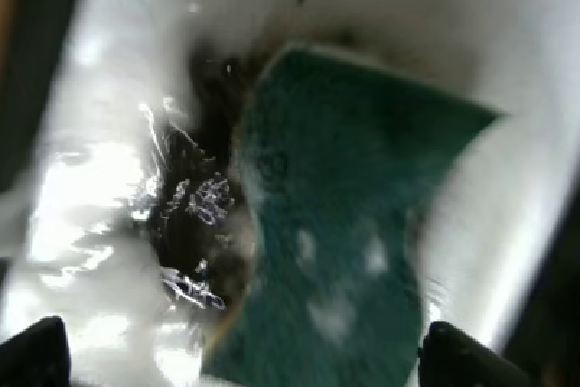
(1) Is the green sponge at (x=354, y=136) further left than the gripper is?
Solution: No
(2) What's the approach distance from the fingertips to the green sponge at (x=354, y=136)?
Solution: 5.4cm
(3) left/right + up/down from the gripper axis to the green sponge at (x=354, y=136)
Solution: Right 3.2cm, up 2.5cm
